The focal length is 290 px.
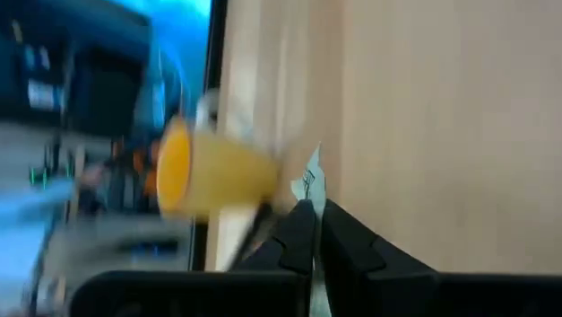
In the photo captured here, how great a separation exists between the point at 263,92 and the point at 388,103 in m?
0.178

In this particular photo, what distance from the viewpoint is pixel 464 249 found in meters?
0.168

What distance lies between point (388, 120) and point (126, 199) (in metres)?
2.573

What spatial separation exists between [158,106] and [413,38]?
9.221ft

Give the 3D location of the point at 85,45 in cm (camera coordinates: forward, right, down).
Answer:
(250.1, -168.2, -97.2)

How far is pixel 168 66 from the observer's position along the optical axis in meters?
2.646

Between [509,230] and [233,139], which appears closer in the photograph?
[509,230]

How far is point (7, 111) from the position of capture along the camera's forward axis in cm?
211.4

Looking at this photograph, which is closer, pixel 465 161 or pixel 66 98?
pixel 465 161

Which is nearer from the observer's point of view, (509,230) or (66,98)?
(509,230)

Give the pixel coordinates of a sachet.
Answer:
[310, 181]

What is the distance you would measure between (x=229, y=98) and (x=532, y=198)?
36.8cm

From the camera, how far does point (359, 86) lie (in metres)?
0.245

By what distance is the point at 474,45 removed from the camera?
17.9 centimetres

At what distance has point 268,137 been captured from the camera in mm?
341

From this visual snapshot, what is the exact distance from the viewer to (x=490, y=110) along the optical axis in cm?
16.7

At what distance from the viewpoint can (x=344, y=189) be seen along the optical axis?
24.3 cm

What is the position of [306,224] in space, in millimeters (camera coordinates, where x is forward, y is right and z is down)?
(81, 7, 18)
